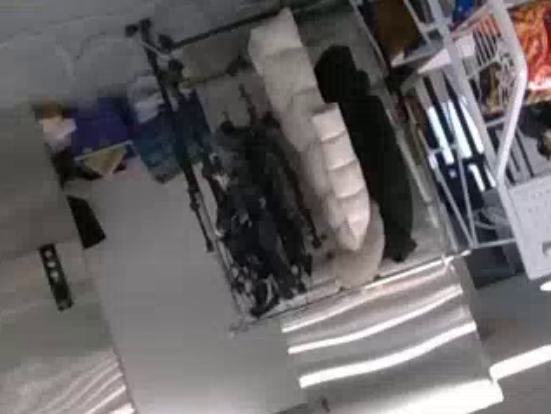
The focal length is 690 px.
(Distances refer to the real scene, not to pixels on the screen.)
What's the as-the-crow-flies distance from the spot at (390, 206) to the spot at (84, 150)? Reply in plain English.
Going straight from the spot at (390, 206) to the spot at (84, 150) covers 1.93 m.
What depth does the camera see the spot at (381, 334) at? Reply in plain English.
The spot at (381, 334) is at a depth of 3.72 m.
What is the distance between the camera and the spot at (390, 206)? Reply in plain English.
In this image, the depth of the spot at (390, 206) is roughly 3.24 m.
Please report the distance between the lens and the spot at (42, 174). Reply in plain English.
The camera is separated from the spot at (42, 174) by 3.69 m.
